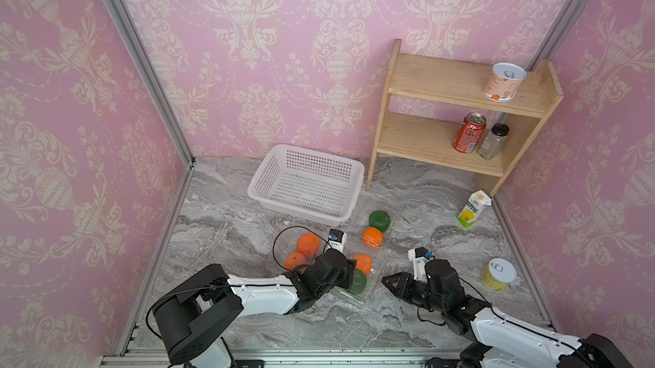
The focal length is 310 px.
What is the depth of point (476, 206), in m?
0.948
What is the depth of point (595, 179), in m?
0.771
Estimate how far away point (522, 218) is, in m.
1.039
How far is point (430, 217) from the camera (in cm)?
105.4
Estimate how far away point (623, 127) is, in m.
0.702
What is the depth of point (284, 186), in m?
1.133
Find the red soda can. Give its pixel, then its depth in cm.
(471, 130), 87.3 cm
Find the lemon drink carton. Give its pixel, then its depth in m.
(480, 199), 0.935 m
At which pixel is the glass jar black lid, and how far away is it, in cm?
(489, 149), 90.1 cm
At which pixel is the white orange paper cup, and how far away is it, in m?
(501, 86), 0.726 m
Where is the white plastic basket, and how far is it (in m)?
(298, 180), 1.147 m
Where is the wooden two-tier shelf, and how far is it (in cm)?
(525, 95), 77.6 cm
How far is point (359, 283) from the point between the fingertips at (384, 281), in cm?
7.8
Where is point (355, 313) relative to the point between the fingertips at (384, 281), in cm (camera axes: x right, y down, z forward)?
-8.4, 8.3, -1.6
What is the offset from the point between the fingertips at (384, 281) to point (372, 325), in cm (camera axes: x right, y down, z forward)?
-4.1, 11.0, -3.7
